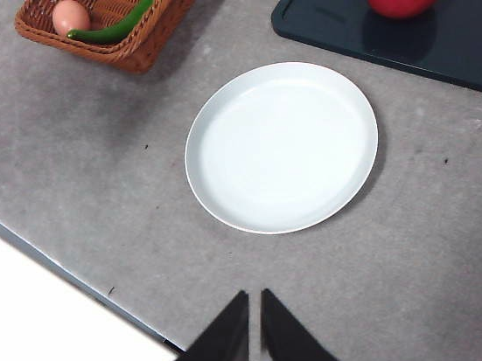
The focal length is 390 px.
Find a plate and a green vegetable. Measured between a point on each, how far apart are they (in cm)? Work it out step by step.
Plate: at (282, 146), depth ≈ 38.9 cm
Green vegetable: at (112, 34), depth ≈ 44.8 cm
Gap across the image ≈ 23.1 cm
Depth gap = 44.8 - 38.9 = 5.9 cm
Straight-line distance = sqrt(gap across the image^2 + depth gap^2) = sqrt(23.1^2 + 5.9^2) = 23.8 cm
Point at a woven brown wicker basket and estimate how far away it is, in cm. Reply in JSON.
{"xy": [134, 54], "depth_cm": 43.4}
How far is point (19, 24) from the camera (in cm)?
46.5
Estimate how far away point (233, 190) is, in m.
0.384
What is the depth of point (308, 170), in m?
0.372
